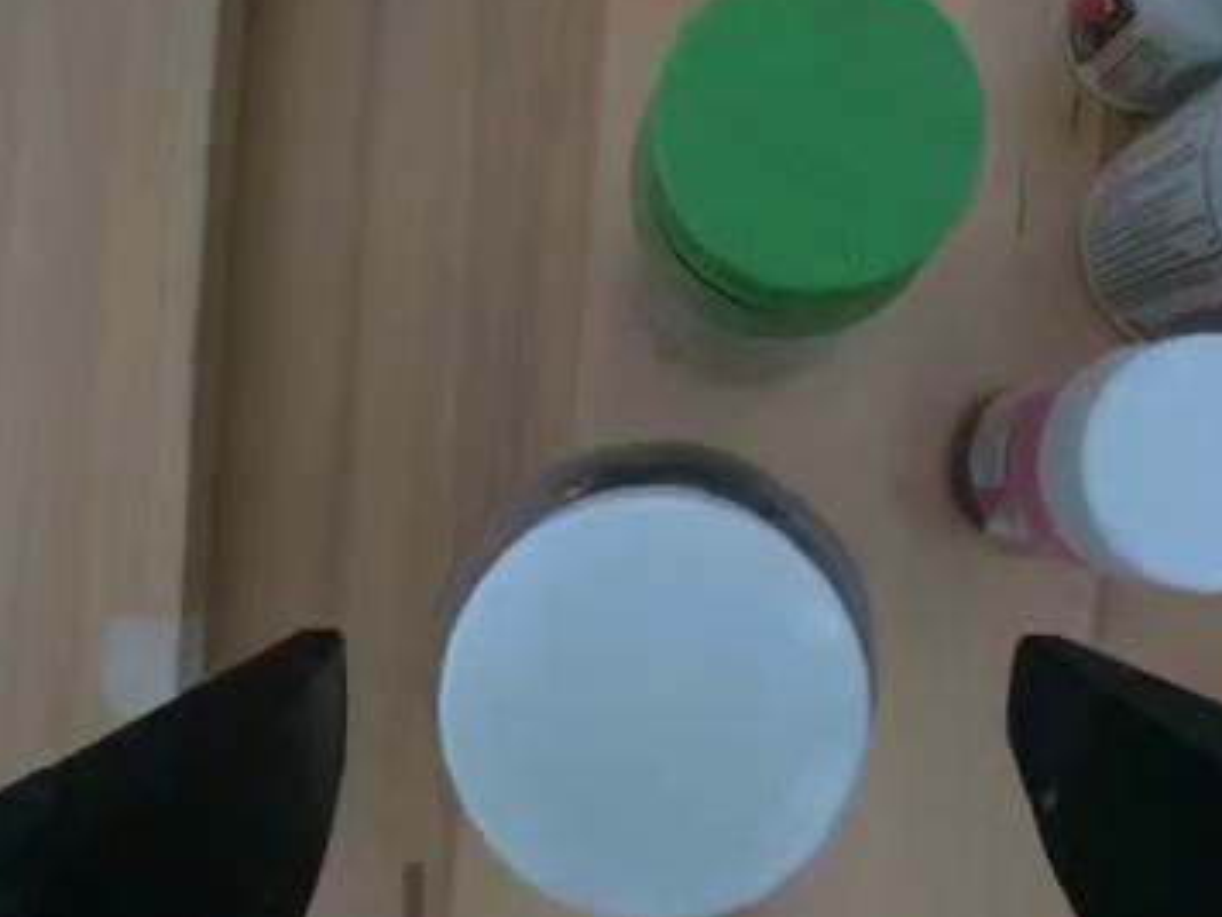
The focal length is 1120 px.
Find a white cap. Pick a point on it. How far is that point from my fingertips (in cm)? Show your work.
Where the fingertips would meet: at (704, 693), depth ~ 11.0 cm
White cap: at (657, 654), depth ~ 12.3 cm
Ahead = object depth - fingertip depth = 12.3 - 11.0 = 1.3 cm
Right of the fingertips ~ -0.4 cm
Down from the fingertips ~ -0.2 cm
Straight-line distance = sqrt(ahead**2 + right**2 + down**2) = sqrt(1.3**2 + (-0.4)**2 + (-0.2)**2) = 1.4 cm
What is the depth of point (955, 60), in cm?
14.3
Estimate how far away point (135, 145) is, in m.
0.198
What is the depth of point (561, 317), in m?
0.241
